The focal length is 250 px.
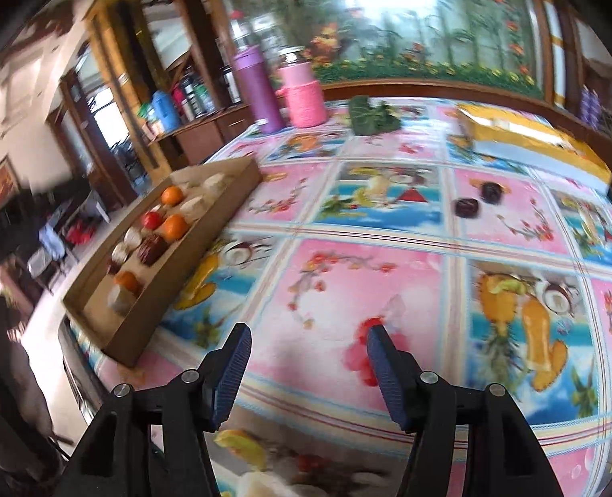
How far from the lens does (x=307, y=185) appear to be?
0.300 meters

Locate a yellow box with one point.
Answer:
(528, 144)

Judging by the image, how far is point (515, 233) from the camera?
169 millimetres

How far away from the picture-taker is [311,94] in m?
0.436

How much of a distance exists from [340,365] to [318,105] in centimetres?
49.3

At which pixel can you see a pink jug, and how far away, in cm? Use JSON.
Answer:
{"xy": [305, 97], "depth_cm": 43.7}

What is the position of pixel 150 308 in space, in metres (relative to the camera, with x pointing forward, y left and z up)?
(0.181, 0.138, -0.051)

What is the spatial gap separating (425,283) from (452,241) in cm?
5.4

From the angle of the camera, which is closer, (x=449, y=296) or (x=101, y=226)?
(x=449, y=296)

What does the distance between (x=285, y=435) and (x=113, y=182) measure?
4001mm

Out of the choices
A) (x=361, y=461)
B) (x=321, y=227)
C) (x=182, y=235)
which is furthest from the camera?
(x=182, y=235)

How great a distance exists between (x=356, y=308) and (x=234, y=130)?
158.8cm

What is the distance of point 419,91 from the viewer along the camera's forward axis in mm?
959

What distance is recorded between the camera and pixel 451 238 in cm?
18.5

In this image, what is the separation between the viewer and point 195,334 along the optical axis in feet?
0.579

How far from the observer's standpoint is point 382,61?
99.4cm

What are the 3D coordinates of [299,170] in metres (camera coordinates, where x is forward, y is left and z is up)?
(0.335, 0.009, 0.111)

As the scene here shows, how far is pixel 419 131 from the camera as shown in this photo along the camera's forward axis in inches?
14.27

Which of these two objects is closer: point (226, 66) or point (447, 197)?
point (447, 197)

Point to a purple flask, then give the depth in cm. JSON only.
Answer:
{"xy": [258, 90], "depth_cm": 46.1}
